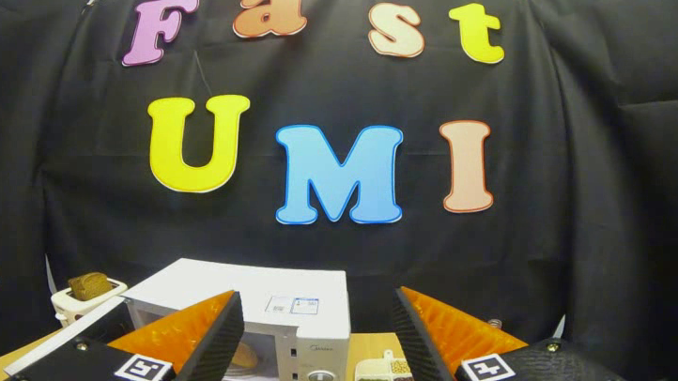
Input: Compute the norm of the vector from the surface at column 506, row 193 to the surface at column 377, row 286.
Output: 47.8cm.
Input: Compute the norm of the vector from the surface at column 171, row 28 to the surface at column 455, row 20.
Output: 93.6cm.
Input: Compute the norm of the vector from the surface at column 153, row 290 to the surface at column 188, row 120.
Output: 53.5cm.
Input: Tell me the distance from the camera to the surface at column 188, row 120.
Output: 74.5cm.
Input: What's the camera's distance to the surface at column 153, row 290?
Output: 44.7cm.
